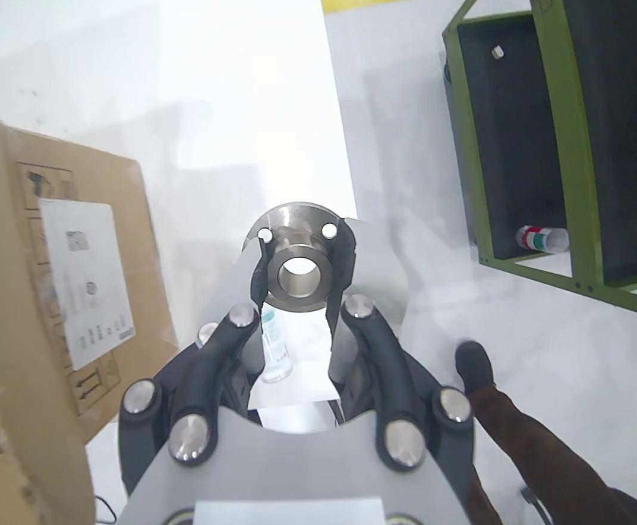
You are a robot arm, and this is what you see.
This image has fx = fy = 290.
<question>How far would I have to move to get from the small bottle @ (275, 346) to the spot at pixel (136, 0) in a straight line in cm?</question>
<answer>43.3 centimeters</answer>
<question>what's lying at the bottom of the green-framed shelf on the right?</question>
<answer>it's a bottle with a red and green label.</answer>
<question>I want to know how far the small bottle @ (275, 346) is from the camera. Use cm.</question>
<answer>34.2 centimeters</answer>
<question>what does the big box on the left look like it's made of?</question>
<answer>it looks like it's made of brown cardboard.</answer>
<question>How far does the spot at pixel (366, 40) lie from the point of view of this shot in cm?</question>
<answer>86.9 centimeters</answer>
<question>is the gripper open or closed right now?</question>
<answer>partly open, holding something</answer>
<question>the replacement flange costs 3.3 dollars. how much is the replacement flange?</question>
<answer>the replacement flange is 3.3 dollars.</answer>
